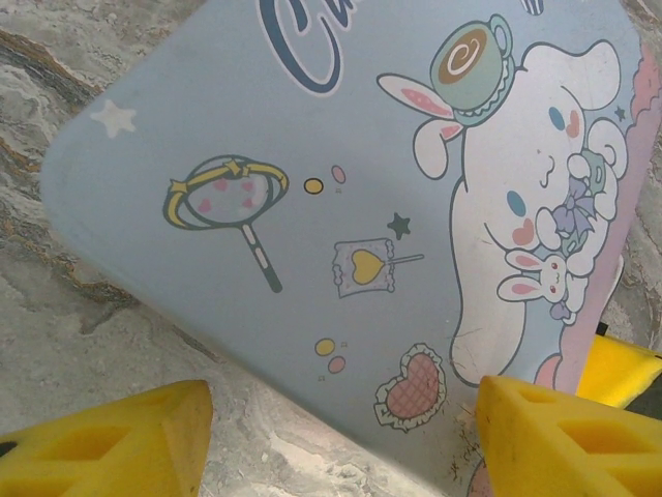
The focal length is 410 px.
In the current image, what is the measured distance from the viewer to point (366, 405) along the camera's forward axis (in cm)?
8.2

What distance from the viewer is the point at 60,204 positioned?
6.6 cm

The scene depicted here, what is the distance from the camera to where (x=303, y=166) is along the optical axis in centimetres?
7.9

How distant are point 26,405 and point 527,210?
5.83 inches

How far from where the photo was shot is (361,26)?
0.287 ft

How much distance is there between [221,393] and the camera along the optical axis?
0.14 m

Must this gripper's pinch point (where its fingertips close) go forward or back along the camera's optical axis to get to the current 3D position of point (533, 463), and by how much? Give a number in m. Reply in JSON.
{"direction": "back", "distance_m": 0.026}

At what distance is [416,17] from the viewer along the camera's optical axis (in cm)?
9.5

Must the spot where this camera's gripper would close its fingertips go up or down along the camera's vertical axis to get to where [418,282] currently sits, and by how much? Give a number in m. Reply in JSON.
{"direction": "up", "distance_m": 0.028}

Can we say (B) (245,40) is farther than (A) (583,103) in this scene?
No

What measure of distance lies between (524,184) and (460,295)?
0.124 ft

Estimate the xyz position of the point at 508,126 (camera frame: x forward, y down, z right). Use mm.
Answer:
(107, -32, 46)

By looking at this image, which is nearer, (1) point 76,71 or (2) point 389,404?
(2) point 389,404

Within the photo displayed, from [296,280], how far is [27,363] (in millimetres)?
93

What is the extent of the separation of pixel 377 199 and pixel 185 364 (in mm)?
90

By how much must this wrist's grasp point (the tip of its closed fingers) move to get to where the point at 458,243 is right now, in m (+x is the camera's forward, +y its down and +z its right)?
(0.002, -0.036, 0.027)

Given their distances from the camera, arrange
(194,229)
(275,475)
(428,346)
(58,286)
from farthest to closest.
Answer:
1. (275,475)
2. (58,286)
3. (428,346)
4. (194,229)

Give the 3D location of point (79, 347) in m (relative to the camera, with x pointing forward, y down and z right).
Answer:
(0.120, 0.029, -0.077)

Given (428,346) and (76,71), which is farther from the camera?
(76,71)

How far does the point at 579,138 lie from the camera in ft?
0.40

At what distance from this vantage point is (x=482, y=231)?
98mm

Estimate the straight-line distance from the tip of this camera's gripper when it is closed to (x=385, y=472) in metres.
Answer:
0.09

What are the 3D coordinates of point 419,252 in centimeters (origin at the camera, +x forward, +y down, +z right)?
(9.0, 0.1, 1.8)

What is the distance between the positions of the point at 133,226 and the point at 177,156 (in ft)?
0.05

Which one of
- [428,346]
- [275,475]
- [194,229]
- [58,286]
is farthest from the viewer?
[275,475]

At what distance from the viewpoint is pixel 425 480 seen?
0.296 feet
